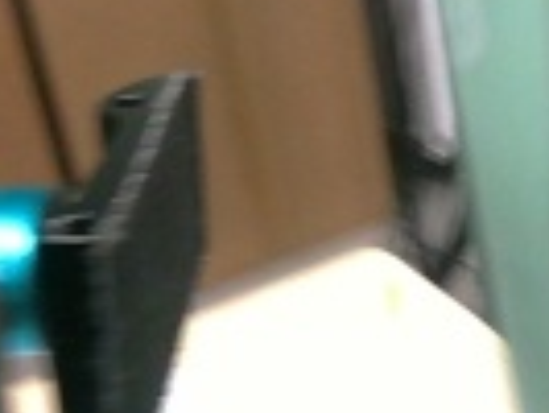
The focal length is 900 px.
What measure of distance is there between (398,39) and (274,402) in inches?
68.47

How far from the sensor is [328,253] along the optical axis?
228.5 cm

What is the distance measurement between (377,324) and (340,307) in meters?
0.04

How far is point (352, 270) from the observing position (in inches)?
32.57

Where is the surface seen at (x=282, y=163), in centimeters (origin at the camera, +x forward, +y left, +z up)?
(217.6, -2.3, 10.8)

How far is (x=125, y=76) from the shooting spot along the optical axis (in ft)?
6.50

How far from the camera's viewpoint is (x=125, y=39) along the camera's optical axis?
1956 millimetres

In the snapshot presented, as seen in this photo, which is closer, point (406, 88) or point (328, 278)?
point (328, 278)

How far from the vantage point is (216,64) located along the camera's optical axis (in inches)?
80.48

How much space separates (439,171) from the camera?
240.7 centimetres

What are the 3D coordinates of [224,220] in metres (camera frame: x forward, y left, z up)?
(2.168, 0.114, -0.030)

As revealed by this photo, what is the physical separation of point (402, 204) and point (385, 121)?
8.75 inches

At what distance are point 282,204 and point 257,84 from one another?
30.7cm

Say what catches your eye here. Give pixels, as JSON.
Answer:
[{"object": "mint-green plastic spatula", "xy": [505, 84]}]

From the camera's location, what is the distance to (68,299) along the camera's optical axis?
0.253 ft

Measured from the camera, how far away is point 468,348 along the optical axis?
683mm
